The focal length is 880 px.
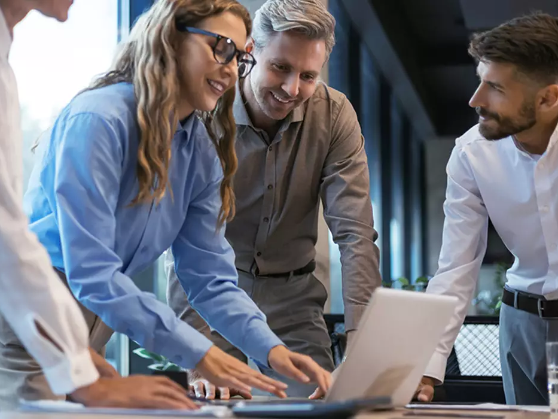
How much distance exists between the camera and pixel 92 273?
5.38ft

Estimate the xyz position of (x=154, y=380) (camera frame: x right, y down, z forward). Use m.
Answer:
(-0.20, 0.27, 1.38)

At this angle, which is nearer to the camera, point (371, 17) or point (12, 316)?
point (12, 316)

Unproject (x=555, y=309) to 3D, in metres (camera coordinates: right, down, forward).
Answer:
(0.80, 0.29, 2.57)

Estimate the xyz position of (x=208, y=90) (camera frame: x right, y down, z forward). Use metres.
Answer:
(-0.16, -0.26, 1.95)

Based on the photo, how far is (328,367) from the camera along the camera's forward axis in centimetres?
277

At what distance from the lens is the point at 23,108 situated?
11.7ft

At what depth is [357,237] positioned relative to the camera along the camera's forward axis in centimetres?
271

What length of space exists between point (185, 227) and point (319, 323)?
2.98 feet

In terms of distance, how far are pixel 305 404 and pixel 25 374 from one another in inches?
29.1

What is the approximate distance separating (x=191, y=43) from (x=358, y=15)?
5.49 meters

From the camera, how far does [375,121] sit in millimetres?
8977

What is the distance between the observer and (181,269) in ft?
6.78

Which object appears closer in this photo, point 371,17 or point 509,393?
point 509,393

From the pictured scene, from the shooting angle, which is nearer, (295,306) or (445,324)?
(445,324)

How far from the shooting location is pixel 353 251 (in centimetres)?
268

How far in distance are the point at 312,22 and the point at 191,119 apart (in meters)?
0.77

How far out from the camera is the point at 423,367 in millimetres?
1796

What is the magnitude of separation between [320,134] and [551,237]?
2.55ft

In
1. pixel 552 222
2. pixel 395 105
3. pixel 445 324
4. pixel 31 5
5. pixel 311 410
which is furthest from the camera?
pixel 395 105

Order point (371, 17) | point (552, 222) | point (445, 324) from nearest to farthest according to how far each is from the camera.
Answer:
point (445, 324), point (552, 222), point (371, 17)

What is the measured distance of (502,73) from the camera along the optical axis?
261cm

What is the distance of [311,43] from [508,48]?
573 mm
